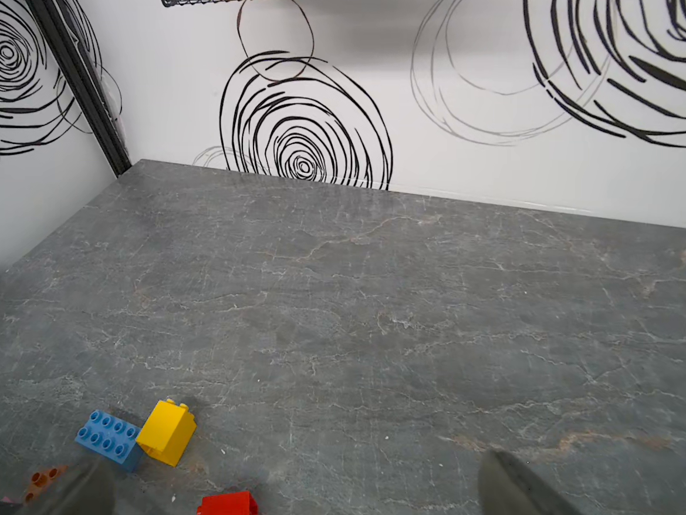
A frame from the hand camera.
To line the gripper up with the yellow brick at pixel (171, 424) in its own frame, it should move 11.5 cm left and 20.7 cm down.
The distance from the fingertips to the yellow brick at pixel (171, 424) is 30.4 cm.
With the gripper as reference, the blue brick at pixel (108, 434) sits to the left.
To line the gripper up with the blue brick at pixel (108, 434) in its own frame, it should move 18.0 cm left and 22.8 cm down.
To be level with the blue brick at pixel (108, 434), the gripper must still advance 19.8 cm.
